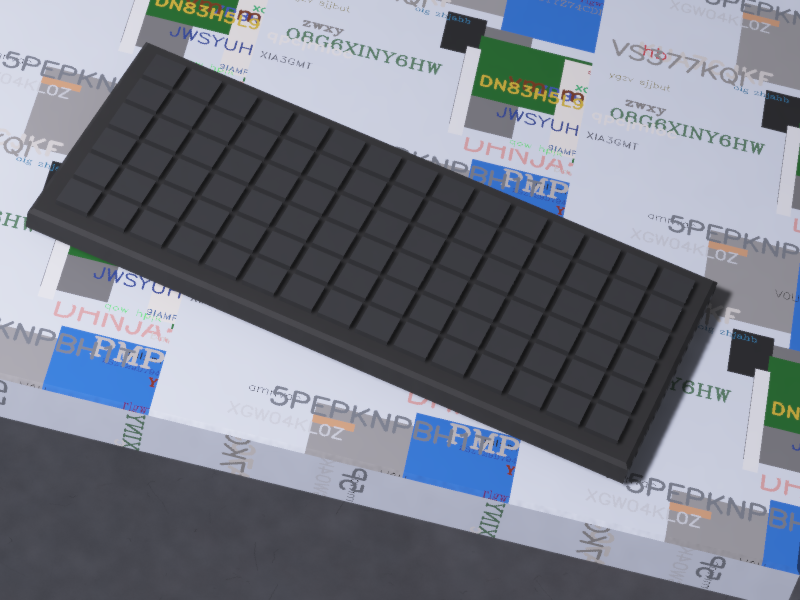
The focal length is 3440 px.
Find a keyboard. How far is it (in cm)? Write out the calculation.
Location: (377, 259)
Endpoints: (84, 130), (670, 383)
Apparent span = sqrt((670 - 84)**2 + (383 - 130)**2) = 638 px
Actual span ~ 30.1 cm
Distance = focal length * actual span / apparent span = 3440 * 30.1 / 638 = 162.3 cm
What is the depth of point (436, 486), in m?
1.54
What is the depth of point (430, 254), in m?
1.61
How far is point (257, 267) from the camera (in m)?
1.58
